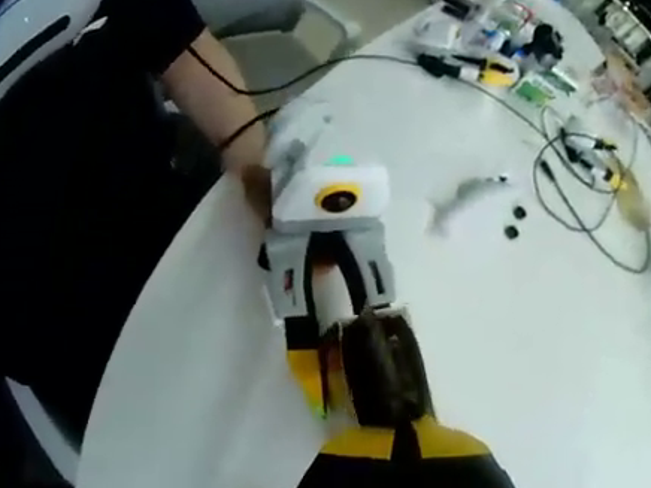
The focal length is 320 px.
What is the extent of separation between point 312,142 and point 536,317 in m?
0.359

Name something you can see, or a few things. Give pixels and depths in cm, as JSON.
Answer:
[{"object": "box", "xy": [378, 361], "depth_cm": 12.2}]

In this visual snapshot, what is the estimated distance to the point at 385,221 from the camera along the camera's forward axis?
353 millimetres

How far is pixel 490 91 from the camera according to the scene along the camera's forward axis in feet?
1.766

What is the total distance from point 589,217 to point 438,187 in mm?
360

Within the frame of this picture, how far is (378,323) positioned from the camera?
13.1 cm

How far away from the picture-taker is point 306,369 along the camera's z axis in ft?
0.632

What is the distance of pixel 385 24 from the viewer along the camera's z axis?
2.239 m

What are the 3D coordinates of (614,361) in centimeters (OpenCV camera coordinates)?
(47.3, 19.0, 33.7)

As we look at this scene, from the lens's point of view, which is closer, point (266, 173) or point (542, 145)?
point (266, 173)

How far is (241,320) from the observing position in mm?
281

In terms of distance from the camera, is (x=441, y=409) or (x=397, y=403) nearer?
(x=397, y=403)

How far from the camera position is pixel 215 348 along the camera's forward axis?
267 mm

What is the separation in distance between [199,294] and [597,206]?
28.41 inches

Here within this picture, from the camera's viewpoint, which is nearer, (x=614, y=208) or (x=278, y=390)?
(x=278, y=390)

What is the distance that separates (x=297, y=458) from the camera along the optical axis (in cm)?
23.7

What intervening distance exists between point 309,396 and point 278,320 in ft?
0.177

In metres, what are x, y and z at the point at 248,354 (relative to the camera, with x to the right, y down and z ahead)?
(-0.073, 0.096, 0.270)
